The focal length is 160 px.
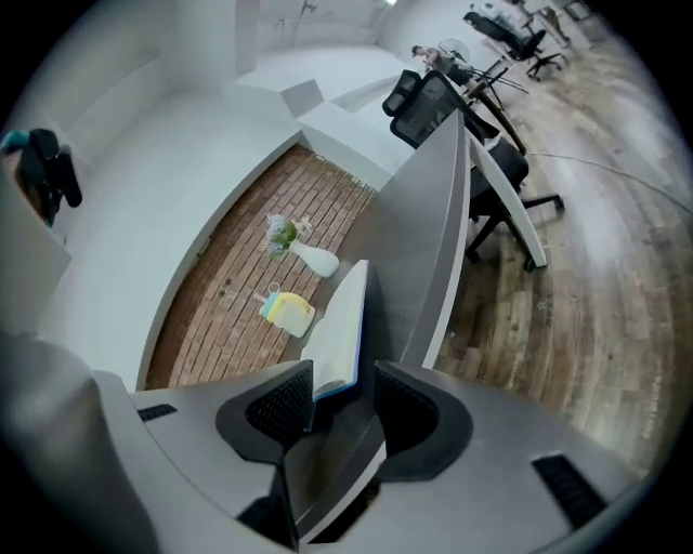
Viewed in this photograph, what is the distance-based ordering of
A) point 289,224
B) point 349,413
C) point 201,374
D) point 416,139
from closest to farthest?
1. point 349,413
2. point 289,224
3. point 201,374
4. point 416,139

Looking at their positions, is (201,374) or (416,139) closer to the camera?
(201,374)

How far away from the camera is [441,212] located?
16.9 centimetres

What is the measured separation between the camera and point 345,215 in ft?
3.472

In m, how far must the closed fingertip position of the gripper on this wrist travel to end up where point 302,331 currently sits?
0.448

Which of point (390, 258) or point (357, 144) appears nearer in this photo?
point (390, 258)

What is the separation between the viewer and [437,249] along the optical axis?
0.478 ft

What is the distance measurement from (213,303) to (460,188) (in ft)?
3.482

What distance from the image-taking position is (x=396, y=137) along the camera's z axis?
106.3cm

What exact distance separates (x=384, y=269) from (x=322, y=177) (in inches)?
43.83

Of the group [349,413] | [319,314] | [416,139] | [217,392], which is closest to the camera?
[217,392]

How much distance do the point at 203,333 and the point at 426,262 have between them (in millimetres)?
1052

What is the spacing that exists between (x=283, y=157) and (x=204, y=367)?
145.0cm

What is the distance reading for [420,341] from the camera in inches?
4.81

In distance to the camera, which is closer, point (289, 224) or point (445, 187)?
point (445, 187)

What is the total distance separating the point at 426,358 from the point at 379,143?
1426 millimetres

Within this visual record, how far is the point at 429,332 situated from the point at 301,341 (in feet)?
1.595

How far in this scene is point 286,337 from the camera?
0.843 metres

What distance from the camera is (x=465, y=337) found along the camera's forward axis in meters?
0.740

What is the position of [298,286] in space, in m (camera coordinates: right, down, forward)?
(-0.253, 0.025, 0.905)

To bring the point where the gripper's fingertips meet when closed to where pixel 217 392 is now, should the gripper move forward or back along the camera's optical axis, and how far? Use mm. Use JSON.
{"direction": "back", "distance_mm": 55}

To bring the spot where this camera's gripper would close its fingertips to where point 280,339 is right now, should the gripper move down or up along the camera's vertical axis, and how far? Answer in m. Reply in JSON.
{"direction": "down", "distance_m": 0.261}

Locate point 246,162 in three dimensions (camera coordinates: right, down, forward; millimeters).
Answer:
(-578, -713, 761)

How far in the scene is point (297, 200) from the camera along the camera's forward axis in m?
0.970

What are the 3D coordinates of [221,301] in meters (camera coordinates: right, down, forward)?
(-0.659, 0.106, 0.761)

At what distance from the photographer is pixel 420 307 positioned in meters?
0.130

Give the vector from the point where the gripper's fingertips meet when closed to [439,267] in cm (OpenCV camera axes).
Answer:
(9.7, -6.6, 3.2)
